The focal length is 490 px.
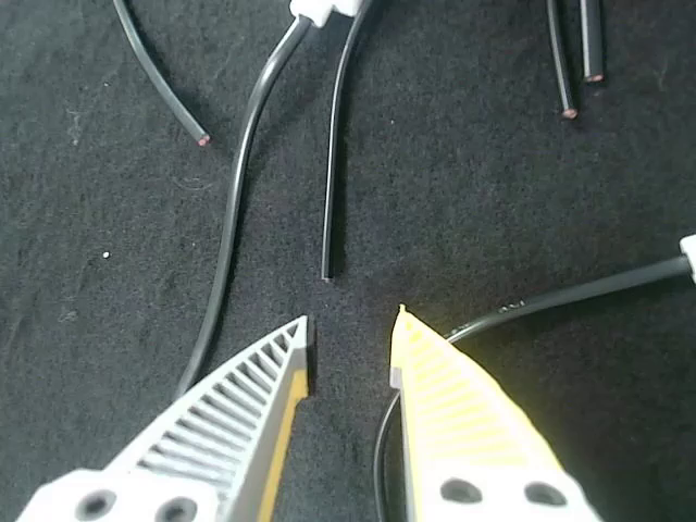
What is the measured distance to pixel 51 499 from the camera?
71mm

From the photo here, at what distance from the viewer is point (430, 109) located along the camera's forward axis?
0.145 meters

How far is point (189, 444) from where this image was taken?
0.086 m

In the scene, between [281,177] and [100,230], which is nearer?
[281,177]

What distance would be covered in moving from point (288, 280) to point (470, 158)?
66 mm

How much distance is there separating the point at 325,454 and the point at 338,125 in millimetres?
101

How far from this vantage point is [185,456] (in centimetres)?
8.3

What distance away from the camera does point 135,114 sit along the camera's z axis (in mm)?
178

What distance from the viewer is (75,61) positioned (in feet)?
0.613

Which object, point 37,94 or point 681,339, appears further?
point 37,94

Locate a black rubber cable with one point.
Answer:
(234, 218)

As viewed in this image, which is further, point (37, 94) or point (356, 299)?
point (37, 94)

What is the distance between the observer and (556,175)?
134 mm

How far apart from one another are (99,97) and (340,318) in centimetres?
12.2

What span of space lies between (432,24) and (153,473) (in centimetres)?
13.5

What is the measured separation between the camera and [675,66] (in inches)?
4.99

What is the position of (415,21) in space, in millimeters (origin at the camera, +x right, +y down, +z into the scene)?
(24, -69, 148)

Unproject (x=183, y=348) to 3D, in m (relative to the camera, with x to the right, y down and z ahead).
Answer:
(-0.051, 0.032, 0.168)
